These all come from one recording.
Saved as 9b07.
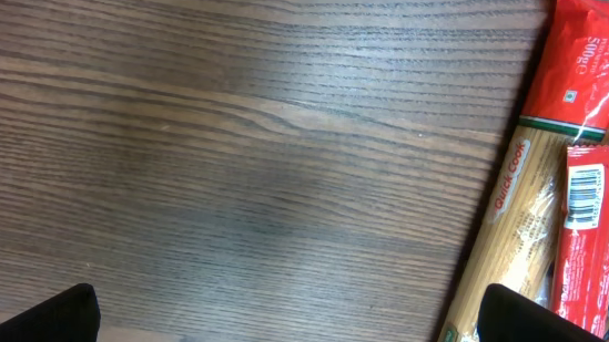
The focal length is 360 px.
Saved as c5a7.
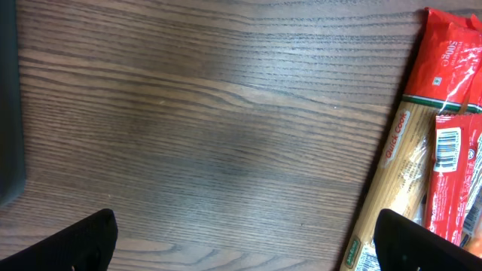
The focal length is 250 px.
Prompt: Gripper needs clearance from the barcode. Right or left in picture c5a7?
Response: left

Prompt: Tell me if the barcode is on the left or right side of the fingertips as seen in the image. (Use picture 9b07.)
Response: right

